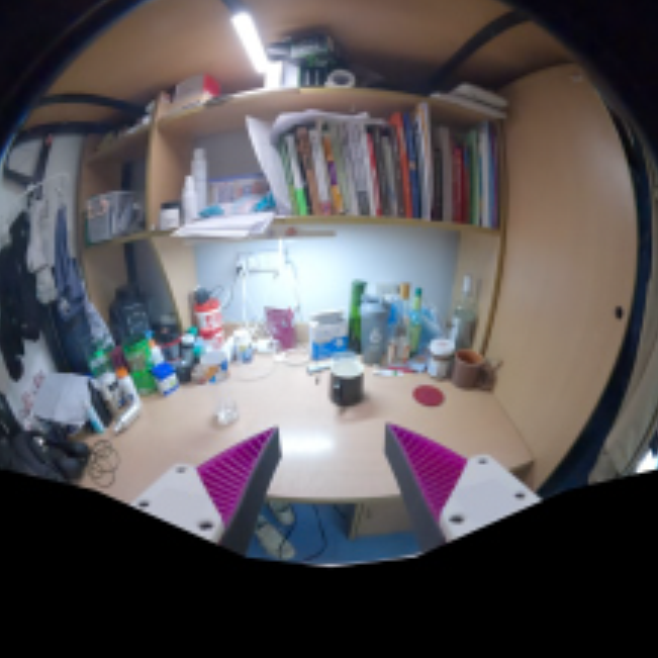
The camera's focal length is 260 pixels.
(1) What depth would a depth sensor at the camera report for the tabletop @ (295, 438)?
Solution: 59.1 cm.
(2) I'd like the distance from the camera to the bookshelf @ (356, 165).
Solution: 58.5 cm.
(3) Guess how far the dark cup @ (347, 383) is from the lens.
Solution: 67.2 cm.
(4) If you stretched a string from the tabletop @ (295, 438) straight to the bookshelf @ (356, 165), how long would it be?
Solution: 69.6 cm.
